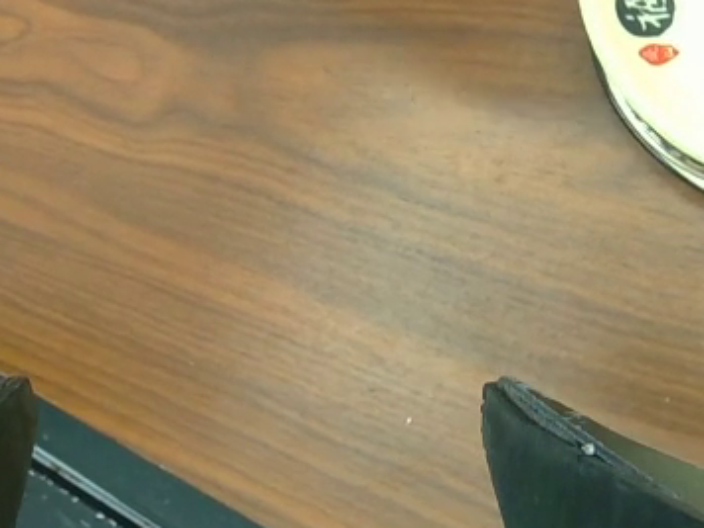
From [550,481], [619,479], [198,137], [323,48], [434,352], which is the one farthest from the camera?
[198,137]

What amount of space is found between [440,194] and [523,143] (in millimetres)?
35

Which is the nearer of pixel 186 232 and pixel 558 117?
pixel 558 117

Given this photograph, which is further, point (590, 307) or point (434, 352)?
point (434, 352)

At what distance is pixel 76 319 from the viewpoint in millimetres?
377

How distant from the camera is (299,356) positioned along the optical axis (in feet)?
1.059

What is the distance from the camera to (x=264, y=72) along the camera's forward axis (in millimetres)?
332

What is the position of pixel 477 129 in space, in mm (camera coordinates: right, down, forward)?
(45, -49, 293)

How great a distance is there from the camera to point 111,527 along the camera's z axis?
1.192ft

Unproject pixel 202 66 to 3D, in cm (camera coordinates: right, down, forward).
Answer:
(-6.7, -8.8, 34.5)

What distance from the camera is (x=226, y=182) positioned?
13.36 inches

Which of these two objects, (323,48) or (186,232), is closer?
(323,48)

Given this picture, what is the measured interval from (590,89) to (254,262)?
5.76 inches

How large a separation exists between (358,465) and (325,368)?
4.1cm

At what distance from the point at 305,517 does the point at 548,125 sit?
0.592ft

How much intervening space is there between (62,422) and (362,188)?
201 mm

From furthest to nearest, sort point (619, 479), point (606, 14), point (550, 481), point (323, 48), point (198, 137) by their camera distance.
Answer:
point (198, 137) > point (323, 48) > point (606, 14) > point (550, 481) > point (619, 479)

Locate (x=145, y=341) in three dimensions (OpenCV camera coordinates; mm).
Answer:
(-98, 36, 358)

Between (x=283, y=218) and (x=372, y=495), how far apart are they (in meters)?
0.118

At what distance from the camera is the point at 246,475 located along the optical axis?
0.333m

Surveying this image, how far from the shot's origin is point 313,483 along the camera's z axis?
0.319 meters

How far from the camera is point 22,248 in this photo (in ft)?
1.291

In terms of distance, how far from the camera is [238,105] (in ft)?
1.106
